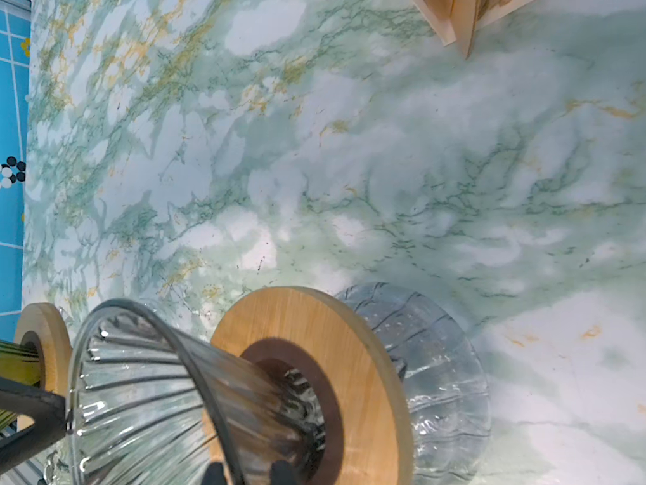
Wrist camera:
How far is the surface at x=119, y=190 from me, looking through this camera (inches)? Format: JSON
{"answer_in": 17.9}
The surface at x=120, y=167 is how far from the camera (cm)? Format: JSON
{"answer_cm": 45.5}
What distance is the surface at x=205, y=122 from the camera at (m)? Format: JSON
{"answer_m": 0.369}
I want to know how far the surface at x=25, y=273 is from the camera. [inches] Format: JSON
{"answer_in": 24.8}
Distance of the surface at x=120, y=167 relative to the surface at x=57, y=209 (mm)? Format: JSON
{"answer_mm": 186}
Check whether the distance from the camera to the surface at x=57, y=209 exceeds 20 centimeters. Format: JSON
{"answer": true}
